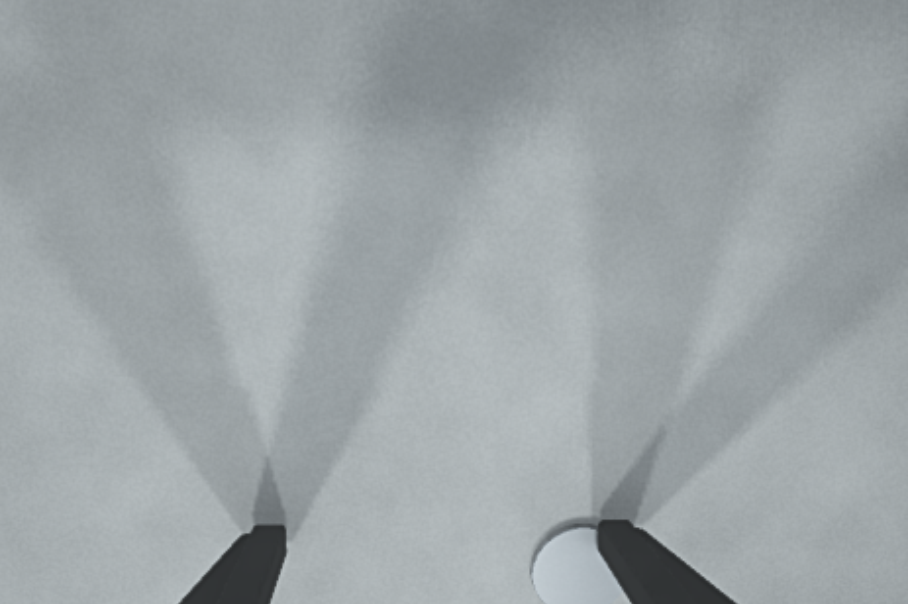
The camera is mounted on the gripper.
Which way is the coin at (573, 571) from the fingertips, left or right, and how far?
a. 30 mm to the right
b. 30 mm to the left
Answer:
a.
